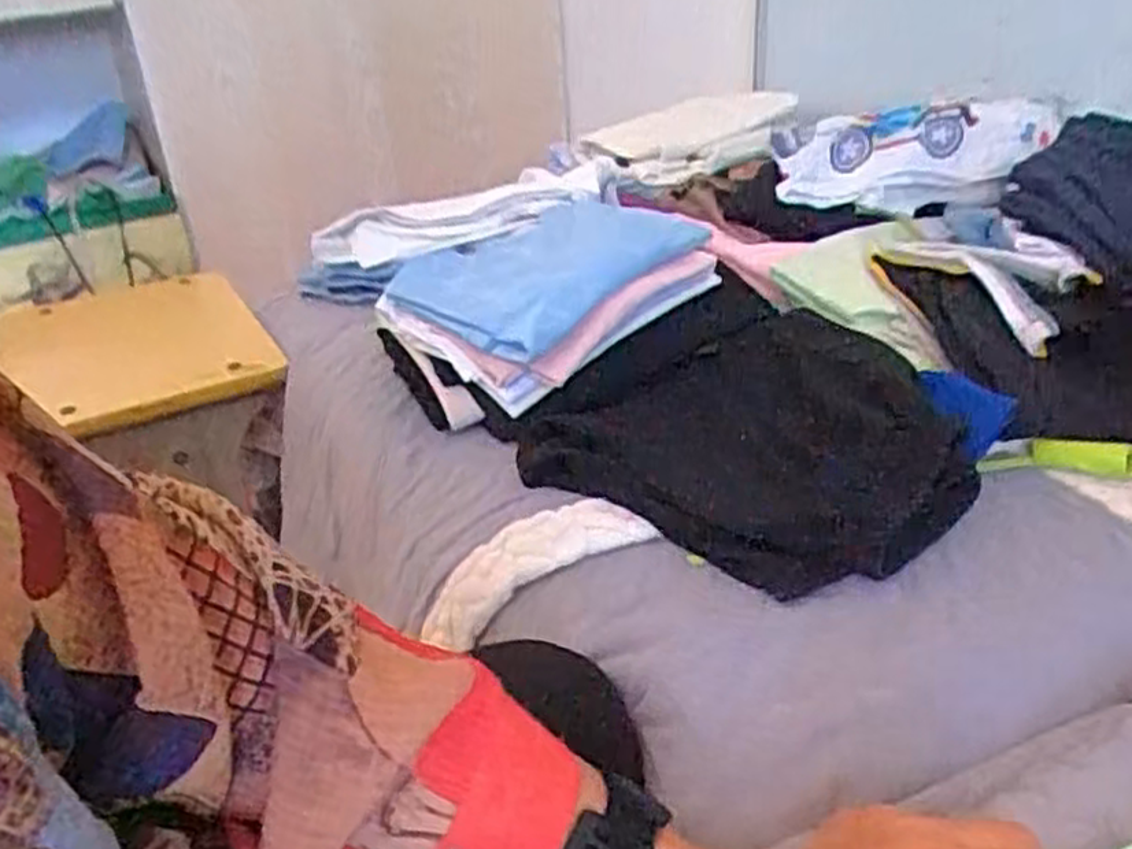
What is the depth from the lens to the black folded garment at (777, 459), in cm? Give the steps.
Edges: (515, 462), (972, 465)
True size across the line of sight ≈ 28.9 cm
Size in pixels = √((972 - 515)² + (465 - 462)²) = 457 px
Focal length ≈ 990 px
Distance = focal length × true size / size in pixels = 990 × 28.9 / 457 = 62.6 cm
